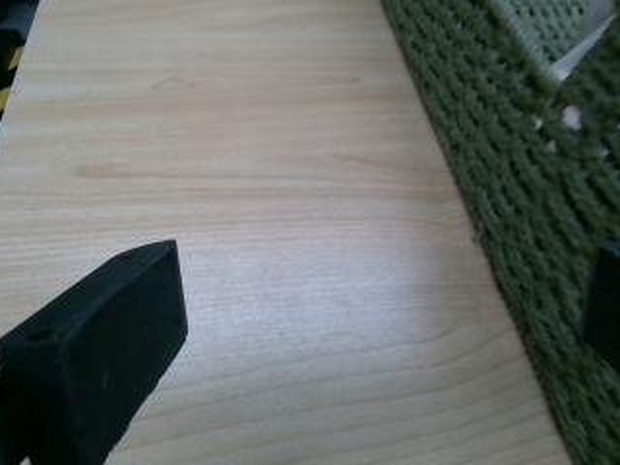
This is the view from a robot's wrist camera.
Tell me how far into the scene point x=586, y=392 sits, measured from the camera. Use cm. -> ~13.2 cm
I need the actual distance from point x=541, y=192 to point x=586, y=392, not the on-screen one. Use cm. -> ~6.9 cm
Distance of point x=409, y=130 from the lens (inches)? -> ~8.9 in
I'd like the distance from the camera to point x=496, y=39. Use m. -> ~0.166 m
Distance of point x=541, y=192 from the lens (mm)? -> ~146 mm
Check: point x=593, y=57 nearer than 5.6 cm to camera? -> Nope
